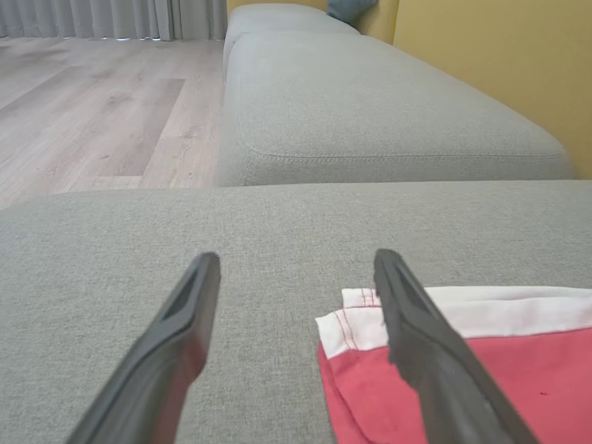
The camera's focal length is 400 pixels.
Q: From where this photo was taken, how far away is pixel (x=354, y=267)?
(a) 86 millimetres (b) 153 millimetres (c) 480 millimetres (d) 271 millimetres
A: (d)
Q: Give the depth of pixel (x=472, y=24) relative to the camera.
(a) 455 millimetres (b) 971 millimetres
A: (b)
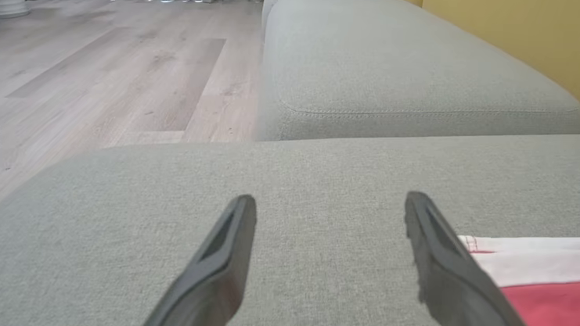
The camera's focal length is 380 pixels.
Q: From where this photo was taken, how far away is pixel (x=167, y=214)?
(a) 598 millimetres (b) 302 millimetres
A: (b)
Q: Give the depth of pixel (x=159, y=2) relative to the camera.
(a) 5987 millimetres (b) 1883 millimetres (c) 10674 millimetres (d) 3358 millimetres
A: (d)
